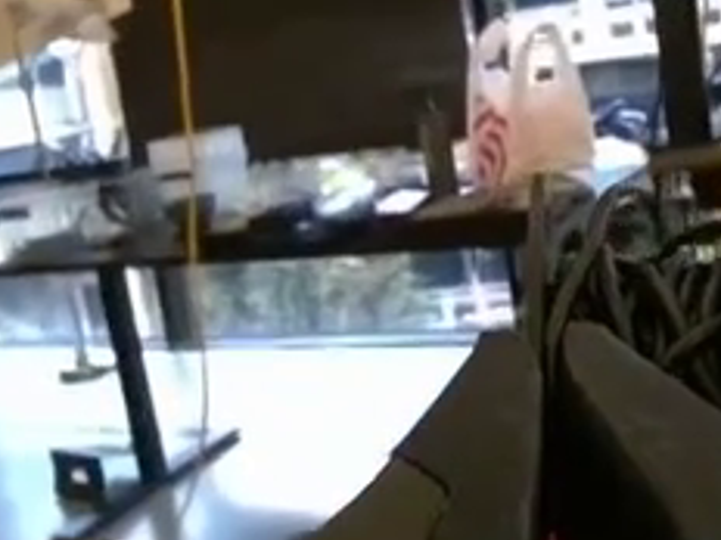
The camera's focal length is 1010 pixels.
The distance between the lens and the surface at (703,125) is 1.1 metres.
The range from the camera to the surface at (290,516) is 2.8 metres.
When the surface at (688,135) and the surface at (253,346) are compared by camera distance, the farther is the surface at (253,346).
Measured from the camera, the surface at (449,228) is 2.0 metres away.
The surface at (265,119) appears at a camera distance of 3.5 metres.
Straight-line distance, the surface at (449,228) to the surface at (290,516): 1.1 metres.
